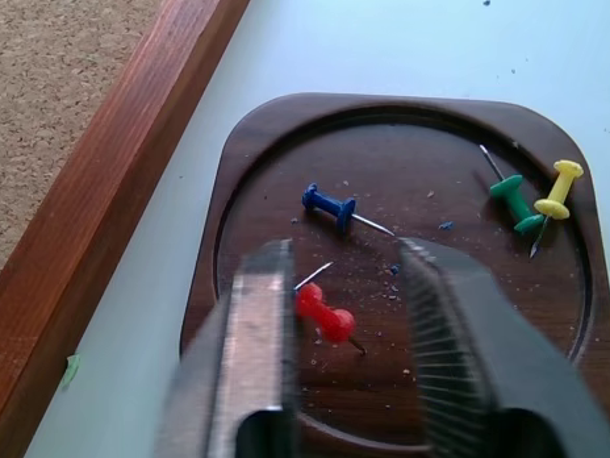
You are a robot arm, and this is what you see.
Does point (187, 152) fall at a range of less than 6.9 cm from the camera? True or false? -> false
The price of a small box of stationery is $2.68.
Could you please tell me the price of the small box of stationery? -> $2.68
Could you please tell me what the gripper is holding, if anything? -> Nothing, its jaws are open
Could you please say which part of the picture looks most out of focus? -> The gripper jaws in the foreground
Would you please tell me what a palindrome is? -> A palindrome is a word or phrase that reads the same forwards and backwards.
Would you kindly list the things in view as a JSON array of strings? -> ["push pins", "dark wooden tray", "wood-framed cork board", "white surface", "gripper jaws"]
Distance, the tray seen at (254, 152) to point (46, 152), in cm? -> Approximately 5.8 cm.
